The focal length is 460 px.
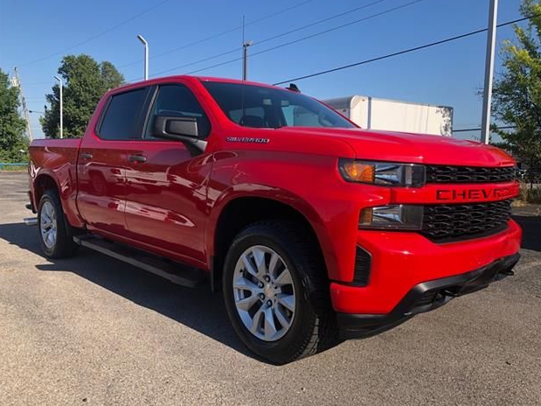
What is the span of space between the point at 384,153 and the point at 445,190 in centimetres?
43

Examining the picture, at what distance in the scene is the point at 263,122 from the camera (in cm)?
366

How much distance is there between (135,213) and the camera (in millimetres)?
4019

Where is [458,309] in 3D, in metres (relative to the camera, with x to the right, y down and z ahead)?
(1.60, 0.90, 3.90)

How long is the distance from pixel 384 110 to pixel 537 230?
20.8 ft

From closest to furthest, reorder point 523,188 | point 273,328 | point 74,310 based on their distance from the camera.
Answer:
point 273,328 < point 74,310 < point 523,188

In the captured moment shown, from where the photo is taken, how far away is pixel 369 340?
3.26m

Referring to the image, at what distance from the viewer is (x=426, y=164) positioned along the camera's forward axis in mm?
2511

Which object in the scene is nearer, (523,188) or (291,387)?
(291,387)

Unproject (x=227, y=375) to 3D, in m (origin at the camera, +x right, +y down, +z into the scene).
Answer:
(-0.26, 1.04, 2.78)

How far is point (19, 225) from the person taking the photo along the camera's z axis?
28.2 ft

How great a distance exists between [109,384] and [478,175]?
253cm

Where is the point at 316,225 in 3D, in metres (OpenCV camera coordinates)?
(0.26, 0.12, 2.57)

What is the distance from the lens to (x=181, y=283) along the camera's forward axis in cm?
345

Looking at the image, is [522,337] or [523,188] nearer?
[522,337]

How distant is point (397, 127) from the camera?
1354 cm

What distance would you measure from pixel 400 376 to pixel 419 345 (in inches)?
19.9

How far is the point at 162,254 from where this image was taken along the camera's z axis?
392cm

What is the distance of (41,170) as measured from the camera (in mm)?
5800

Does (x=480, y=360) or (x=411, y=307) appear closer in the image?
(x=411, y=307)

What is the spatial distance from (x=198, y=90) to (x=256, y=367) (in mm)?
2147

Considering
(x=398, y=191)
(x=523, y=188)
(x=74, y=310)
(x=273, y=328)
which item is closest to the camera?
(x=398, y=191)

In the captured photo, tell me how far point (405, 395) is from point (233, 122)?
2.10 meters
